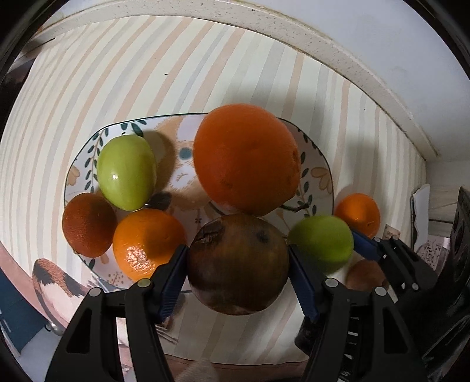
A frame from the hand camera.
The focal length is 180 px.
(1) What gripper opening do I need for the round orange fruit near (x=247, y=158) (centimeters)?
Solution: 7.0 cm, roughly.
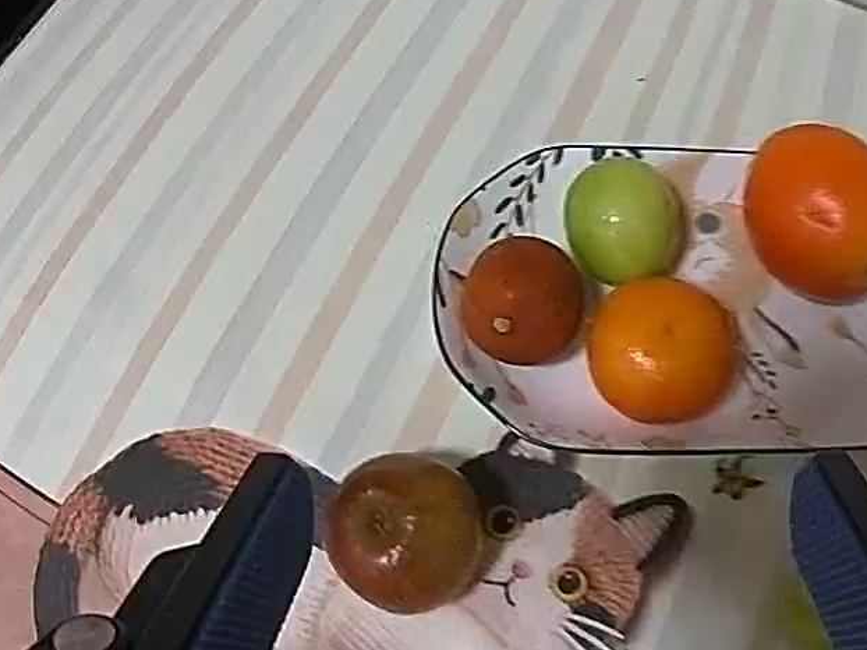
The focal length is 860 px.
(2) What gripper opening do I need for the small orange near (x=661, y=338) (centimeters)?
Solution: 6.2 cm, roughly.
